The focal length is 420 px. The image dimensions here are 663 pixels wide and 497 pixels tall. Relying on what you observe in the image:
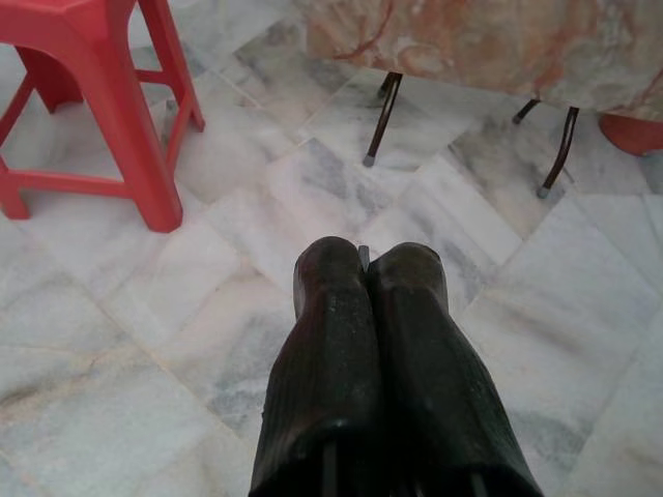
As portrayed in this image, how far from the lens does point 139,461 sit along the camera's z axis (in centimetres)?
65.1

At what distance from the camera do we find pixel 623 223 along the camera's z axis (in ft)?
3.581

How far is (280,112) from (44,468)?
0.870 metres

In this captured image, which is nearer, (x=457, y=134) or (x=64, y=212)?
(x=64, y=212)

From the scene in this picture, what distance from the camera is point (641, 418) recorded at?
0.824 metres

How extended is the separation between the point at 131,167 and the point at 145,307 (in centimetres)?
25.5

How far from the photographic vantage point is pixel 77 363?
706 mm

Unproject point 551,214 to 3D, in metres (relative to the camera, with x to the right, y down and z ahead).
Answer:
(0.555, -0.074, 1.063)

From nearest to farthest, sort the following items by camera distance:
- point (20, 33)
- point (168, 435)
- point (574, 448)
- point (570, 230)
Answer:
point (20, 33) < point (168, 435) < point (574, 448) < point (570, 230)

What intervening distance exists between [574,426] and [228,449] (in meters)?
0.640

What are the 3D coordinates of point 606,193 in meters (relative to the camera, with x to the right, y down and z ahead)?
(0.748, -0.139, 1.142)

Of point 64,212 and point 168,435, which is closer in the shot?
point 168,435

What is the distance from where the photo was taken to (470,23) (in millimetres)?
778

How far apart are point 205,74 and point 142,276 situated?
59.4 cm

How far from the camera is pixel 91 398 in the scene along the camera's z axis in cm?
68.4

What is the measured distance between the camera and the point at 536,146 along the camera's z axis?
1187 mm

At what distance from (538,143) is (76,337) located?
1.222 metres

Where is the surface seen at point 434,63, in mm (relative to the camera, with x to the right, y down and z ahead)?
(204, -365, 847)

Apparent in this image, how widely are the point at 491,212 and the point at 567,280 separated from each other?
0.756 feet

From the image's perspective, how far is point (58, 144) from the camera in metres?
0.908

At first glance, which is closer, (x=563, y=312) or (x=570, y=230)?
(x=563, y=312)

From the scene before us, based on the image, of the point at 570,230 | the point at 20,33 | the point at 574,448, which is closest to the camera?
the point at 20,33

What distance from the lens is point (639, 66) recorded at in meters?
0.835
